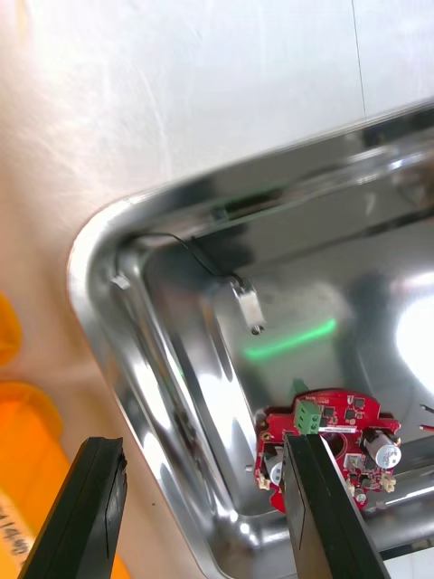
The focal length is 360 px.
| estimated depth of the point at (162, 226) | 6.5 in. |
| depth separation the point at (328, 138) to the point at (142, 143) | 1.0 in. |
| the point at (252, 129) observed depth | 6.5 in. |
| the point at (88, 418) camera range | 8.3 in. |
| the point at (183, 161) vs the point at (404, 452) farther | The point at (404, 452). |
| the point at (183, 161) / the point at (404, 452) distance | 9.1 in. |
